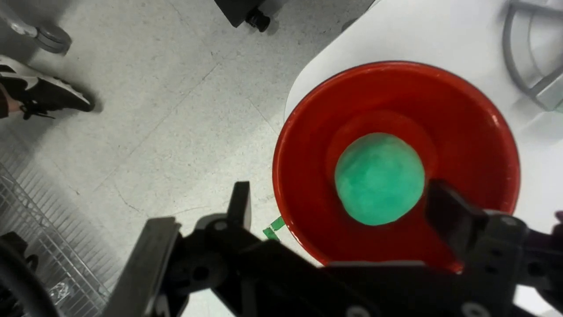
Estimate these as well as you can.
From where this photo was taken, how far away is the surface at (537, 240) in cm? Return JSON. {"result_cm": 11.4}
Need depth of the surface at (426, 61) from the camera. Measure in cm. Return JSON. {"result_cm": 26.6}
Compared with the surface at (440, 220), is the surface at (71, 168) closer to the camera? Return JSON. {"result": false}
Which of the surface at (97, 136) and the surface at (192, 265) is the camera farther from? Return JSON. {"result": "surface at (97, 136)"}
depth of the surface at (49, 267)
Measure in cm. Return JSON. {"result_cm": 89.4}
I want to know how far the surface at (440, 220) is from the surface at (97, 136). Measure in cm. Return JSON. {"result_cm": 97.6}
